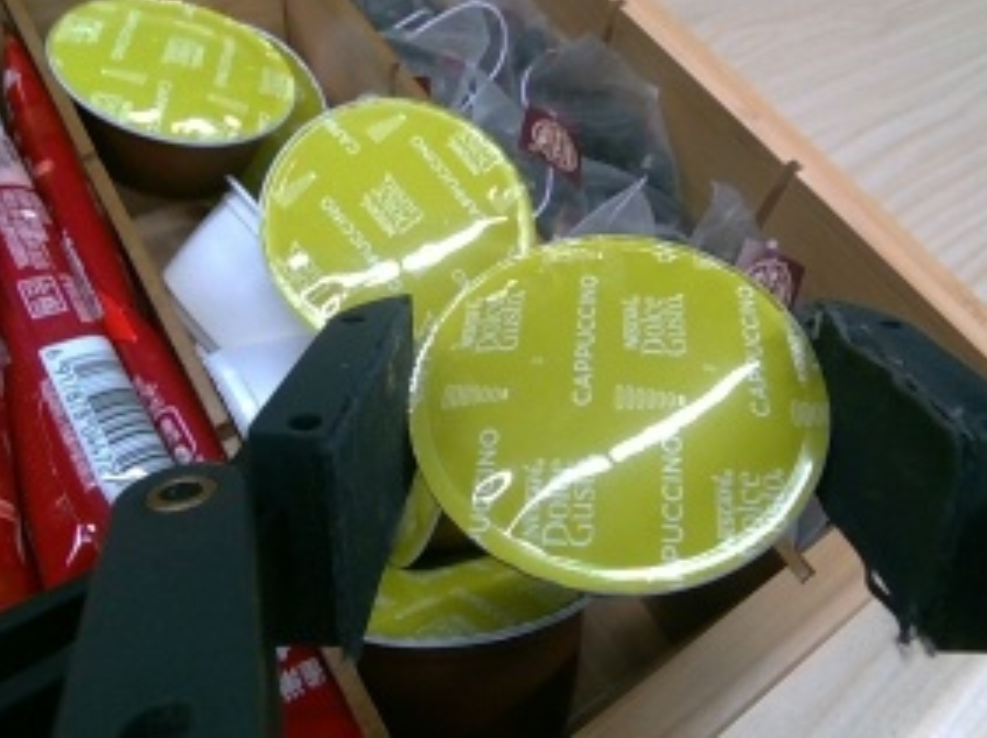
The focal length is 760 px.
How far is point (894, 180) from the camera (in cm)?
30.0
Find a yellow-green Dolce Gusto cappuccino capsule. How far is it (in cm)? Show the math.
Position in the image: (621, 400)
Edges: (411, 416), (827, 416)
Size in the image = 827 − 411 = 416 px
Physical size ≈ 4.5 cm
Depth = focal length × physical size / size in the image = 760 × 4.5 / 416 = 8.2 cm
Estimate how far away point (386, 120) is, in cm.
15.1
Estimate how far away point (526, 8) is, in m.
0.23
